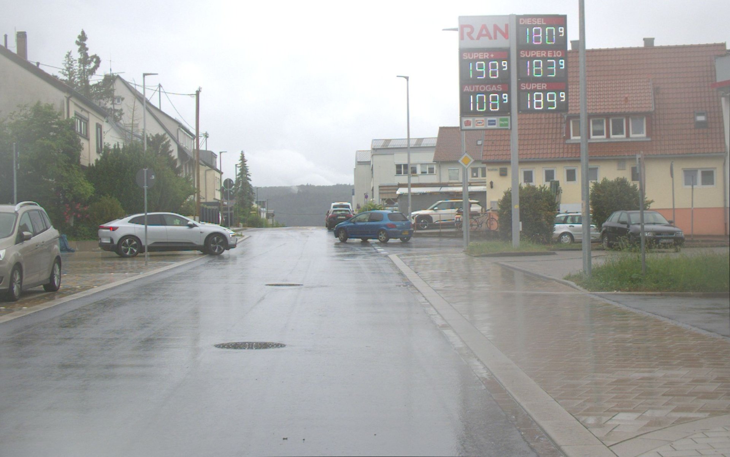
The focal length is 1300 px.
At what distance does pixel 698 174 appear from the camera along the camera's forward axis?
63759mm

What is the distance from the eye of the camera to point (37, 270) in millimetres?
21540

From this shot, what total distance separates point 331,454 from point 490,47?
111ft

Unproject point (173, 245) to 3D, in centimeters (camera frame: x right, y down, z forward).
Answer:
(-658, 73, 4535)

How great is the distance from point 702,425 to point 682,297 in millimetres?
13747

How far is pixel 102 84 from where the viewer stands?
76.0m

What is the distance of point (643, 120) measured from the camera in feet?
213

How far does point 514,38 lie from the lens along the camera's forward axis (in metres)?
41.1

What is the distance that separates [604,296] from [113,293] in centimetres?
864

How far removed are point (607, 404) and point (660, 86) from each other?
57.9 m

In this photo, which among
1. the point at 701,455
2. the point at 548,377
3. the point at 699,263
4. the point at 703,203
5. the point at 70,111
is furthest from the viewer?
the point at 703,203

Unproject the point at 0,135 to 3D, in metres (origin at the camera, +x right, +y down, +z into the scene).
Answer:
(-14.33, -3.46, 51.51)

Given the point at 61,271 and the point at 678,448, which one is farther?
the point at 61,271

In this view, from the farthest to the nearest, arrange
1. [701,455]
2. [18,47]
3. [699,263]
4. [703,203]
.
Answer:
[703,203]
[18,47]
[699,263]
[701,455]

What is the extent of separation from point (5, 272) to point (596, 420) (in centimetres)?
1393

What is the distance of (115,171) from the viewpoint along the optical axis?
59.9 metres

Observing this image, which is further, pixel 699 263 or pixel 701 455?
pixel 699 263

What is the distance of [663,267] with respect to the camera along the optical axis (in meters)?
23.3

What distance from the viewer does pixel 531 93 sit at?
41105 mm

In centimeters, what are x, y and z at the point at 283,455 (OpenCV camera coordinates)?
(-51, 149, 846)

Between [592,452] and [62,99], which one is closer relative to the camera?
[592,452]

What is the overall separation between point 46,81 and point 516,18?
25933 mm

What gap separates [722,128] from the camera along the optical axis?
6404cm
